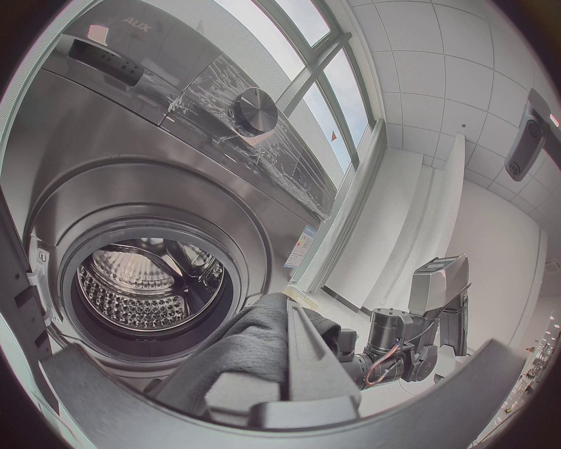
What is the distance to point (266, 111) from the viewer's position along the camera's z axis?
16.7 cm

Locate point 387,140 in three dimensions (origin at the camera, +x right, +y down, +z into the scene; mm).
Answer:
(1896, -1498, 2122)

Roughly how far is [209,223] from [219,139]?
0.369 ft

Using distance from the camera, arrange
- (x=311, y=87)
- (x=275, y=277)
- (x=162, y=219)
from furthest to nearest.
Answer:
(x=311, y=87) → (x=275, y=277) → (x=162, y=219)

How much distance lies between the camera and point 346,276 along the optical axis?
7.007ft

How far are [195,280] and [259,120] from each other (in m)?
0.60

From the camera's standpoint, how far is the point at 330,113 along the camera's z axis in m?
1.29

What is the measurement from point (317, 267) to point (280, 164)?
5.957ft

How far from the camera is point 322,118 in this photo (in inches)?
49.29

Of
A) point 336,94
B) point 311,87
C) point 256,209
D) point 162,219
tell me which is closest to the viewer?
point 162,219

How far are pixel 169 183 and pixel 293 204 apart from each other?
20.7cm

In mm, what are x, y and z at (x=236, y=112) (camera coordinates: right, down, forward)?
(-52, -133, 150)

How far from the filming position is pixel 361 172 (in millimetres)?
1825

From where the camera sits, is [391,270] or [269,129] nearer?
[269,129]

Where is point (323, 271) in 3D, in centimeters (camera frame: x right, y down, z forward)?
(57.7, 62.8, 194.8)

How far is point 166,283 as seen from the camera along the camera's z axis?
1.475ft

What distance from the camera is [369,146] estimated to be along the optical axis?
72.07 inches

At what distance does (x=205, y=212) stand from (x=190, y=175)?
0.178ft

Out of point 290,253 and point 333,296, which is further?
point 333,296

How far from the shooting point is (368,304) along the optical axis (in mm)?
1968

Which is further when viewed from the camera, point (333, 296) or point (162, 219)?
point (333, 296)

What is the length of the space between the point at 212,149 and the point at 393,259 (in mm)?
2570

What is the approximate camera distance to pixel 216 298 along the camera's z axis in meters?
0.34
